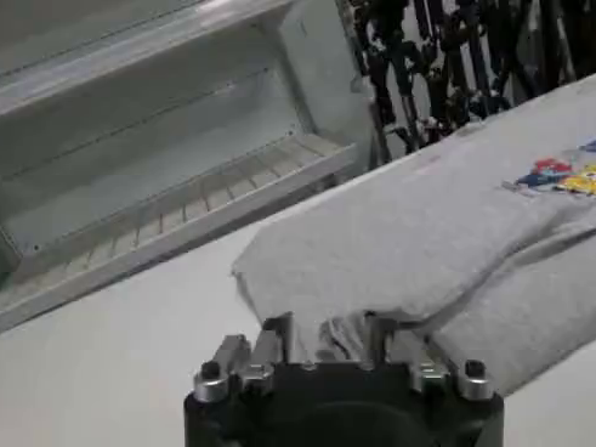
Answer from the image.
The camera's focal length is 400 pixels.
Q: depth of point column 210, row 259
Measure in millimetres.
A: 495 mm
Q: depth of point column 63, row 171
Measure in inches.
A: 43.0 in
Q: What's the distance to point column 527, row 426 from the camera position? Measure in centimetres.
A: 18.6 cm
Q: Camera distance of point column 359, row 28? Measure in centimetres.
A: 113.1 cm
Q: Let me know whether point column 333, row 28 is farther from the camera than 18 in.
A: yes
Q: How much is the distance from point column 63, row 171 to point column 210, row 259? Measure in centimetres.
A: 81.7 cm
